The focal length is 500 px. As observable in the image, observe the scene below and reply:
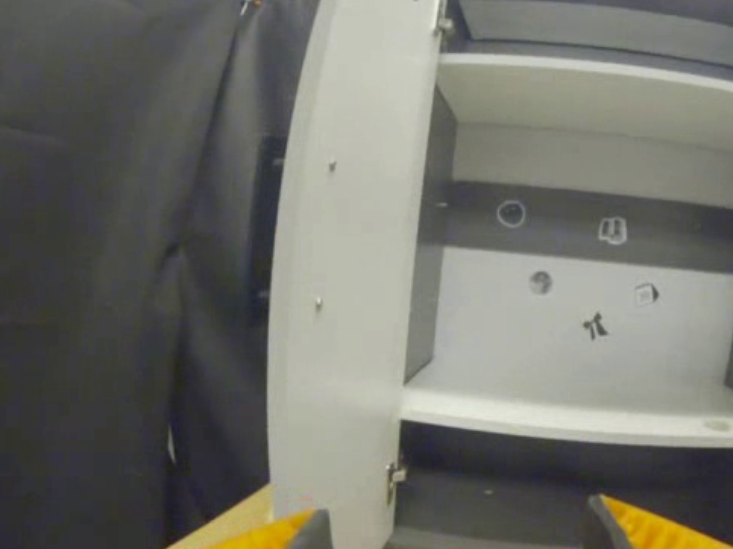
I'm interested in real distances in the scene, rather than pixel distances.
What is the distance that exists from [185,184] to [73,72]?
516mm

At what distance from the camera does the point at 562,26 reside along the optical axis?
2.123 ft

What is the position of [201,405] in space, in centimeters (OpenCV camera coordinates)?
(-36.7, 31.4, 97.5)

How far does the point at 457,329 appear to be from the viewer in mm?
779

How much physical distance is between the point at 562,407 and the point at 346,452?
31.0 centimetres

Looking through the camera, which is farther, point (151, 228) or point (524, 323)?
point (151, 228)

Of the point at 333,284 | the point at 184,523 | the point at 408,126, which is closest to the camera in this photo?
the point at 333,284

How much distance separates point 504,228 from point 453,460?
465 mm

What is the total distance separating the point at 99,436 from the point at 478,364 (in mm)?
924

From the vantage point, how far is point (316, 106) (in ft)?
0.977

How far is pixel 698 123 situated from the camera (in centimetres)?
56.1

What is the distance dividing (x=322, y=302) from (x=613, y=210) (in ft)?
1.881

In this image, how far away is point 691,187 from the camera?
0.657 metres

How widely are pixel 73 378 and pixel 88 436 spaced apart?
0.161 m

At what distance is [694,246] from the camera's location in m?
0.655

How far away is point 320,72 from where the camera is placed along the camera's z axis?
294 millimetres

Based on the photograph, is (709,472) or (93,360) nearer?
(709,472)

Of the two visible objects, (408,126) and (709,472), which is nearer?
(408,126)

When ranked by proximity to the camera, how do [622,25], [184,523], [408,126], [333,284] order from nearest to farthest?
[333,284]
[408,126]
[622,25]
[184,523]

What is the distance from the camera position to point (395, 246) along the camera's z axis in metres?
0.480

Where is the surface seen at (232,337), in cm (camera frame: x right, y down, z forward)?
(-27.9, 14.5, 97.1)

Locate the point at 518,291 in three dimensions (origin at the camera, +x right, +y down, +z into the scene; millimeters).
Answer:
(242, 32, 748)

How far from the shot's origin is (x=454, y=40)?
0.623m
